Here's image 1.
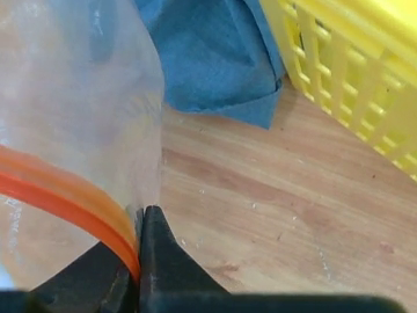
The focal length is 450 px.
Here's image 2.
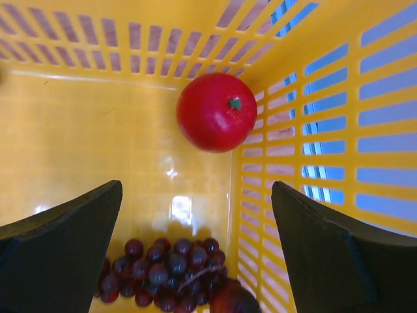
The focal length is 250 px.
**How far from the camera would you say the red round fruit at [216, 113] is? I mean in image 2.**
0.23m

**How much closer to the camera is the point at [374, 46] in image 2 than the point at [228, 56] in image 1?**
0.16m

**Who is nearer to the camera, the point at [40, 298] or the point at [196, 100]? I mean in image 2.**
The point at [40, 298]

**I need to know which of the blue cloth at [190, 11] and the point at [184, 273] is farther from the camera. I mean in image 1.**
The blue cloth at [190, 11]

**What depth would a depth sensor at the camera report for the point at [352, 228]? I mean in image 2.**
0.08m

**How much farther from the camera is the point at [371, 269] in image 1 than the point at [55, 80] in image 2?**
0.06m

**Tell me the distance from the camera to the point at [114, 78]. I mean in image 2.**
0.27m

